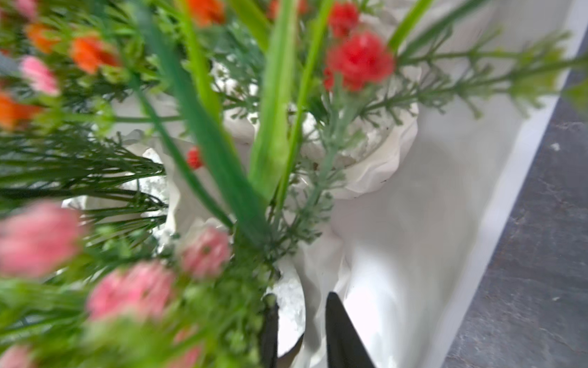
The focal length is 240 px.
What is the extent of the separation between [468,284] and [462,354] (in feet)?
0.133

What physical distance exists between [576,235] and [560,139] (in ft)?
0.178

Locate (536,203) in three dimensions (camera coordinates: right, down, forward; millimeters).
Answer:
(151, 11, 141)

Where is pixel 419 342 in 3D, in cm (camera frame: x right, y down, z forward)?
(8.3, 9.8, 15.5)

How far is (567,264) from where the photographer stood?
13.4cm

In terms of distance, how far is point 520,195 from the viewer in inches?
5.67

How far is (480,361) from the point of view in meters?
0.144

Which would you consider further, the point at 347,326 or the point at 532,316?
the point at 532,316

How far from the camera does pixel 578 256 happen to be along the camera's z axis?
13.2 centimetres

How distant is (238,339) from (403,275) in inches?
5.05

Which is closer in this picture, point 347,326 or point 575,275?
point 347,326

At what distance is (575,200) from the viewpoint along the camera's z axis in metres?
0.135

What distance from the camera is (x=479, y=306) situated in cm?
14.6

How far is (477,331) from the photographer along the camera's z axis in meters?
0.146

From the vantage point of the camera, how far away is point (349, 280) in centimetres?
16.9

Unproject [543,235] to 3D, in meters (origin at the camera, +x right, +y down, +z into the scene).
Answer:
(0.153, 0.029, 0.138)

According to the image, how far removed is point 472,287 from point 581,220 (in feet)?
0.232

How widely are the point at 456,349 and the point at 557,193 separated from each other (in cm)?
11.0

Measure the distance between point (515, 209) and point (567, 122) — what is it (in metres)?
0.059

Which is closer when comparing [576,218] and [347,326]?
[347,326]

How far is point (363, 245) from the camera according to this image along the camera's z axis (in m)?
0.170
